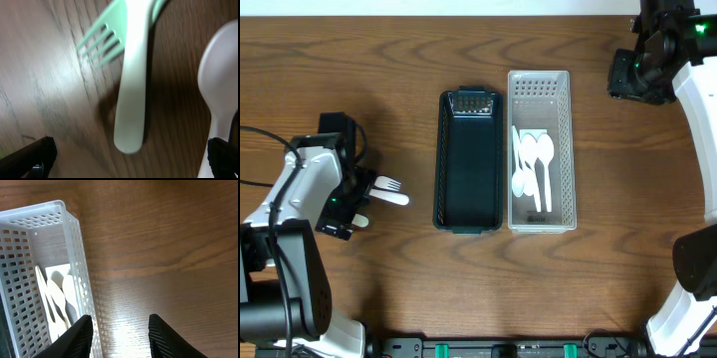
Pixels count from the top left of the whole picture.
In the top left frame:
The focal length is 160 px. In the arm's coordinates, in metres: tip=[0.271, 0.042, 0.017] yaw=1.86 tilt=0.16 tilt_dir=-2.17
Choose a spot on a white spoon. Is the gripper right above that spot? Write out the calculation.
White spoon: at (227, 64)
Where the gripper would land: (131, 125)
Offset right in the picture ≈ 0.058 m
Offset up in the picture ≈ 0.046 m
Picture right, in the arm's axes = (cos(yaw), sin(yaw)) = (cos(1.86), sin(1.86)) = (-0.285, 0.958)
Picture up, in the arm's axes = (-sin(yaw), cos(yaw)) = (-0.958, -0.285)
Move = offset right * picture right + offset up * picture up = 0.058 * (-0.285, 0.958) + 0.046 * (-0.958, -0.285) = (-0.061, 0.042) m
Target = tip + move = (0.271, 0.042) + (-0.061, 0.042) = (0.210, 0.084) m
Length of the move = sqrt((-0.061)^2 + 0.042^2) = 0.074 m
Lined up (within 0.02 m)? 0.074 >= 0.02, so no
